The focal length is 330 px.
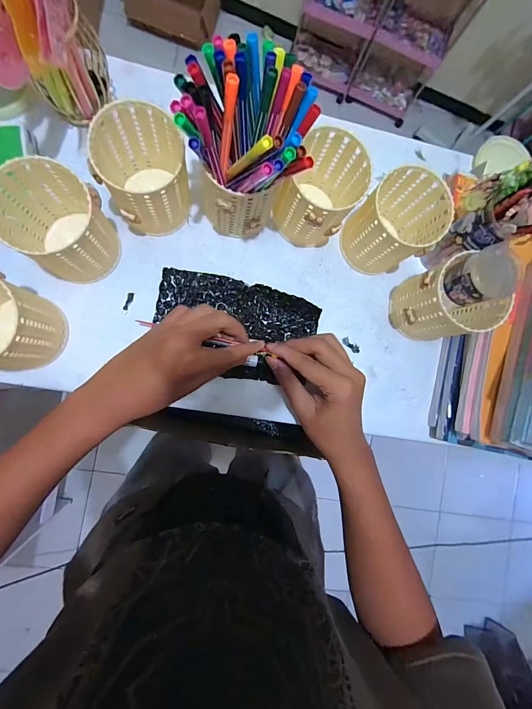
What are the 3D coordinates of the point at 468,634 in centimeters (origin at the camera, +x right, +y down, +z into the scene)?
(95.6, 132.4, 156.0)

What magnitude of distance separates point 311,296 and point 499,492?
5.988 feet

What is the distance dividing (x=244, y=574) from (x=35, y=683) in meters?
0.20

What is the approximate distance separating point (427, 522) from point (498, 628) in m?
0.55

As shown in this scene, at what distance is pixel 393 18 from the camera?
4.072 feet

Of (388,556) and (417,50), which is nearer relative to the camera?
(388,556)

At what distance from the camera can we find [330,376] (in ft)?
1.07

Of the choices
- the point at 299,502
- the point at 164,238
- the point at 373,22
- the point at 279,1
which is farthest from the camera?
the point at 279,1

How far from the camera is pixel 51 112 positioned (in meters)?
0.38

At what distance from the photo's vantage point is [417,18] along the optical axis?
123.5 cm

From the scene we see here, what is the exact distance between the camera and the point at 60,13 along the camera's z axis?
0.28m

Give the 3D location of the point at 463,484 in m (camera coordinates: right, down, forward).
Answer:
(0.963, 0.637, 1.613)

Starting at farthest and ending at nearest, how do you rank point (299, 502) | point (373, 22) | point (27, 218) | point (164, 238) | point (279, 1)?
point (279, 1)
point (373, 22)
point (299, 502)
point (164, 238)
point (27, 218)

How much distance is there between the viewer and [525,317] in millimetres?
364

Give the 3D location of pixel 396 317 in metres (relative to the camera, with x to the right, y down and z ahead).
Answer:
(0.166, -0.047, 0.420)

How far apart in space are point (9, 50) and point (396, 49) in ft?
5.38

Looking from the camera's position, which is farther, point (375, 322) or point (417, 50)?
point (417, 50)

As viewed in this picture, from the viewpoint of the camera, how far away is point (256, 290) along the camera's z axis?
0.40 metres

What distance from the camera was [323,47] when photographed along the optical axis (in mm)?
1435

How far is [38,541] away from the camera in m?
1.24

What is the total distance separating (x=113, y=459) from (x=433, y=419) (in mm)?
1353

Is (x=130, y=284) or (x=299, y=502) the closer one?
(x=130, y=284)

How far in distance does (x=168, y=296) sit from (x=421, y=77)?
1699 mm
